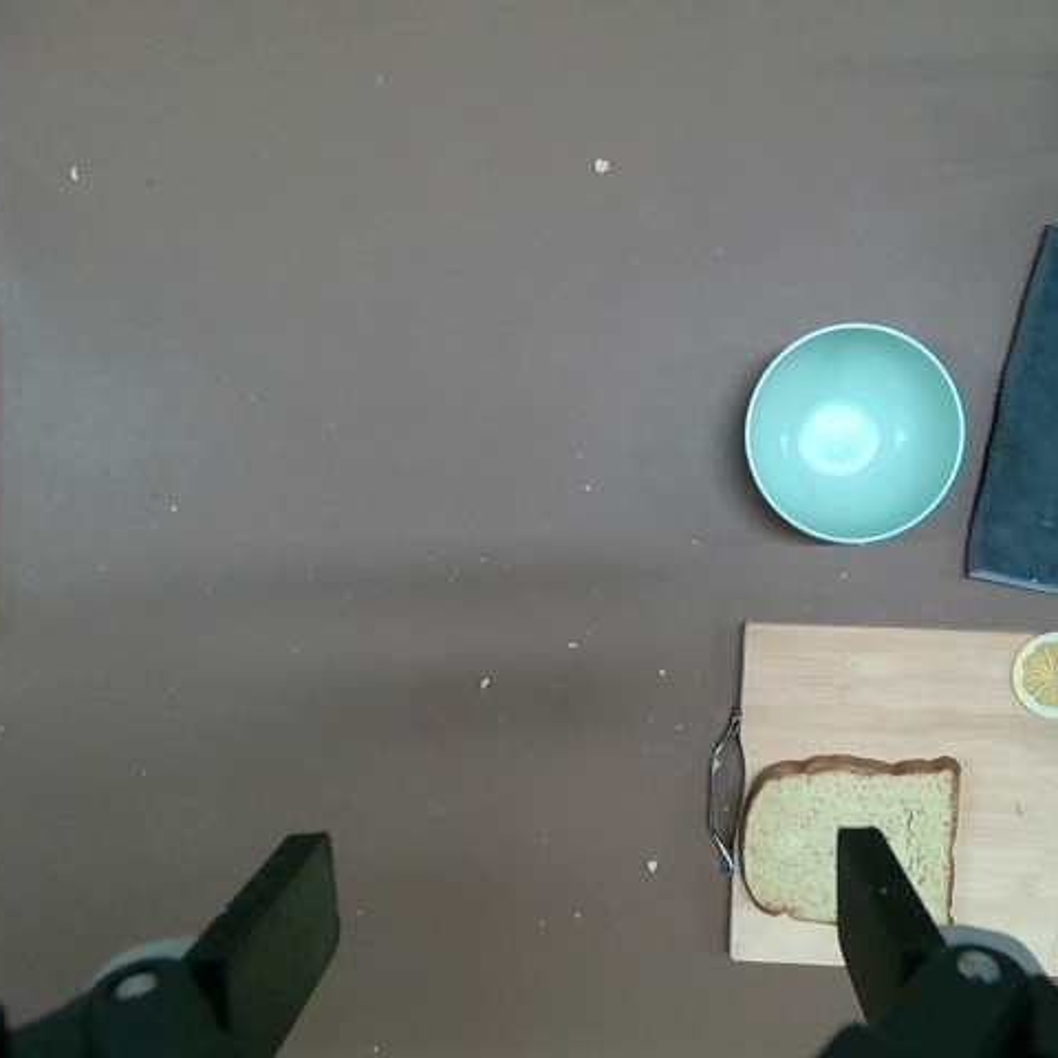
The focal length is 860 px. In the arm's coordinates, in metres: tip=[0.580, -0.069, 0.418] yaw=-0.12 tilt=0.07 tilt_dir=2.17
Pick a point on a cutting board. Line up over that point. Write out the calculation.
Cutting board: at (867, 693)
Spot straight below the gripper: (652, 583)
Gap right in the picture: about 0.142 m
Gap up in the picture: about -0.074 m
Picture right, in the arm's axes = (cos(yaw), sin(yaw)) = (cos(-0.12), sin(-0.12)) = (0.993, -0.120)
Picture up, in the arm's axes = (-sin(yaw), cos(yaw)) = (0.120, 0.993)
Move = gap right * picture right + gap up * picture up = 0.142 * (0.993, -0.120) + (-0.074) * (0.120, 0.993) = (0.132, -0.091) m
New position = tip + move = (0.580, -0.069) + (0.132, -0.091) = (0.712, -0.160) m
Distance to move = sqrt(0.132^2 + (-0.091)^2) = 0.160 m
Lined up already (within 0.02 m)? 0.160 >= 0.02, so no
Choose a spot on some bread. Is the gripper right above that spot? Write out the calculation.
Bread: at (803, 803)
Spot straight below the gripper: (652, 583)
Gap right in the picture: about 0.098 m
Gap up in the picture: about -0.141 m
Picture right, in the arm's axes = (cos(yaw), sin(yaw)) = (cos(-0.12), sin(-0.12)) = (0.993, -0.120)
Picture up, in the arm's axes = (-sin(yaw), cos(yaw)) = (0.120, 0.993)
Move = gap right * picture right + gap up * picture up = 0.098 * (0.993, -0.120) + (-0.141) * (0.120, 0.993) = (0.080, -0.152) m
New position = tip + move = (0.580, -0.069) + (0.080, -0.152) = (0.660, -0.221) m
Distance to move = sqrt(0.080^2 + (-0.152)^2) = 0.172 m
Lined up (within 0.02 m)? 0.172 >= 0.02, so no
